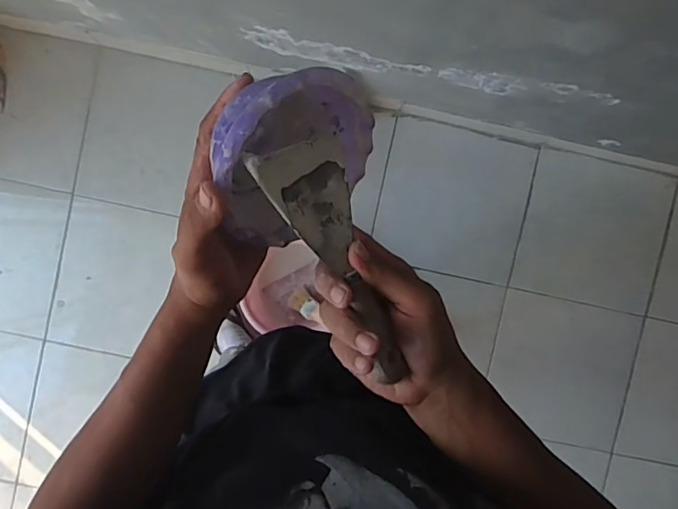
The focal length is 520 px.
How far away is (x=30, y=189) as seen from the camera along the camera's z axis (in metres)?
1.453

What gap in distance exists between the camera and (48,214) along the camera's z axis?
1.463 meters

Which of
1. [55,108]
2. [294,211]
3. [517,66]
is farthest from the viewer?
[55,108]

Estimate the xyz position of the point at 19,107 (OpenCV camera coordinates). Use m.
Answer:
(-0.868, -0.400, 1.405)

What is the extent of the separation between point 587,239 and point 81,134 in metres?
1.467

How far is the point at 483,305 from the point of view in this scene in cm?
146.3

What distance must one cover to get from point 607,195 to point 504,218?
0.984 ft

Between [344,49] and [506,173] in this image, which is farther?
[506,173]

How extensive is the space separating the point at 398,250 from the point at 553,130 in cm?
52.0

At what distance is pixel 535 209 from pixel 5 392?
5.155 ft

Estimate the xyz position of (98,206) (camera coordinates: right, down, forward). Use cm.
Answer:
(-69.0, -13.8, 148.3)

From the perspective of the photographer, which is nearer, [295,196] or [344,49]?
[295,196]

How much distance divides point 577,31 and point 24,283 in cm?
148.6

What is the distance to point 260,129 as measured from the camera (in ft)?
1.201

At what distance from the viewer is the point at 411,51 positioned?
1005mm

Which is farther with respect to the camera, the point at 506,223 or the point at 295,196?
the point at 506,223

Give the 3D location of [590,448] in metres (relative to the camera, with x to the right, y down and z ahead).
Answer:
(0.733, 0.565, 1.507)

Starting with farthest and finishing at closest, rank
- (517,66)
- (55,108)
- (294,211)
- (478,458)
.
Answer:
1. (55,108)
2. (517,66)
3. (478,458)
4. (294,211)

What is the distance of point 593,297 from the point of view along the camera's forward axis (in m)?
1.522

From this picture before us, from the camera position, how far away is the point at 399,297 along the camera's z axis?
344 millimetres

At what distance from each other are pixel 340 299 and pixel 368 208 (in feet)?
3.625

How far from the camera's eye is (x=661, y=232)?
1.475 metres

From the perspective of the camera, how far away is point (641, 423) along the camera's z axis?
61.52 inches
